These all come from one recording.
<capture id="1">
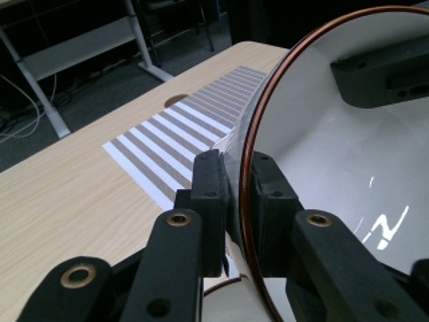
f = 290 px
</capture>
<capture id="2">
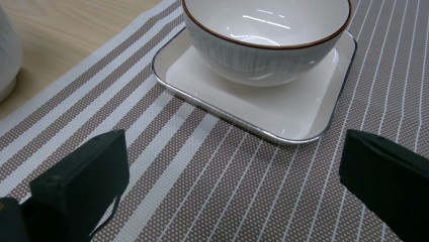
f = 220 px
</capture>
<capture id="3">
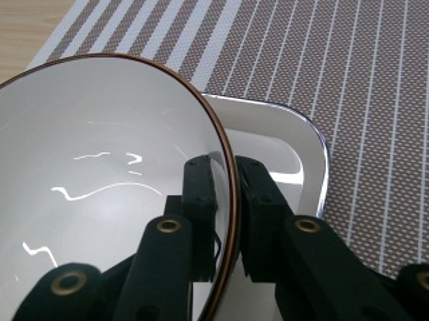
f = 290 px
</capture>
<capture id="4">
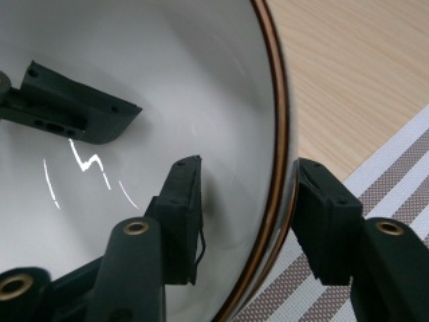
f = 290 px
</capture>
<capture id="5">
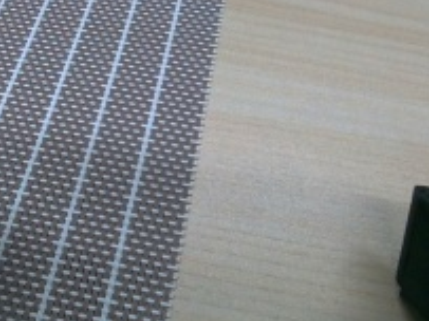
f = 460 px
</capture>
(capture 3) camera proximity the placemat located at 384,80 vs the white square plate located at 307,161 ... The white square plate
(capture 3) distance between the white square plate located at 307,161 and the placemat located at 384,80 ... 67 mm
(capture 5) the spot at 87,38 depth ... 124 mm
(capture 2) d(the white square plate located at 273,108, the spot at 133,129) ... 114 mm
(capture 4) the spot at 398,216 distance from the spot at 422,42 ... 219 mm
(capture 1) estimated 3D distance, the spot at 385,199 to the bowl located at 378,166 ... 20 mm
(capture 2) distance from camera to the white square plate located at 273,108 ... 181 mm
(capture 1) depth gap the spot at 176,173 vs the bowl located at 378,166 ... 206 mm
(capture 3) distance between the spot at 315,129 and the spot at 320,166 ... 17 mm
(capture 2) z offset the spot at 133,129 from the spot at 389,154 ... 105 mm
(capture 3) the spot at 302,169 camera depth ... 140 mm
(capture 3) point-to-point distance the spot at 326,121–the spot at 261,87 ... 41 mm
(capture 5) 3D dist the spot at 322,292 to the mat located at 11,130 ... 80 mm
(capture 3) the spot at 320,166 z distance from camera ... 132 mm
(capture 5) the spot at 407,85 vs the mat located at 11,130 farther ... The spot at 407,85
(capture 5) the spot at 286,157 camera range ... 114 mm
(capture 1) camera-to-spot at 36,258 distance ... 310 mm
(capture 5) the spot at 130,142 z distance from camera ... 110 mm
